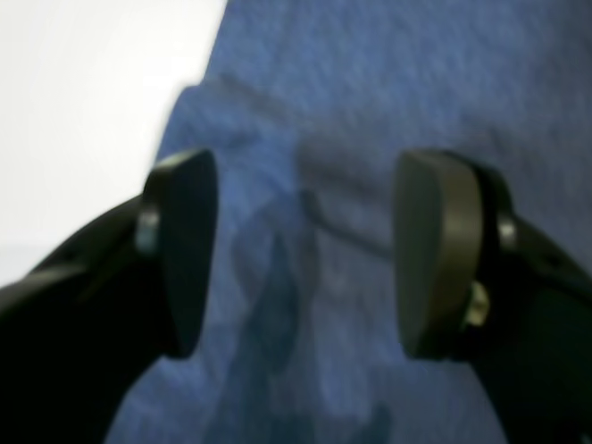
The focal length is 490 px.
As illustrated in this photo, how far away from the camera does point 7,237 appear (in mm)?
183

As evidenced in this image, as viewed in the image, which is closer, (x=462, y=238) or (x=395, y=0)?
(x=462, y=238)

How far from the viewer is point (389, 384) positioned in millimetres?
166

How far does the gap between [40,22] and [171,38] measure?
0.168 feet

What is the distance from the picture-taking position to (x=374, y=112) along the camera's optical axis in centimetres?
17.4

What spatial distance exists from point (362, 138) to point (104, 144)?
95 mm

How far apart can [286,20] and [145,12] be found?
54 millimetres

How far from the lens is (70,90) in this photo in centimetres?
18.5

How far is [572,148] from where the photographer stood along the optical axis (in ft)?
0.55

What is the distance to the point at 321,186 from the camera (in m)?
0.17

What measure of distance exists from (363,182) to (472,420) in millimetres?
89

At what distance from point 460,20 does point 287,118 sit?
0.241ft

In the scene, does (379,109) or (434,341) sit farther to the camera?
(379,109)

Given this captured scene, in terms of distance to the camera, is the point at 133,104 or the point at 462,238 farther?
the point at 133,104

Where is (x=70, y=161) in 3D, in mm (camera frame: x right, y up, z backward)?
(-82, 22, -183)

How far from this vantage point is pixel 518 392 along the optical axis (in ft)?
0.26

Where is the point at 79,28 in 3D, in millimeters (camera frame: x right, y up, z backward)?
(-82, 74, -187)

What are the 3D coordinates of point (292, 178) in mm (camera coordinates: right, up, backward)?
(-1, 16, -175)

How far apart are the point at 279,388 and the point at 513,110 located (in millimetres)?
129

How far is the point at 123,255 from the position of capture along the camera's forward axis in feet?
0.28

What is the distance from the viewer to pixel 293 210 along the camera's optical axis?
0.570ft
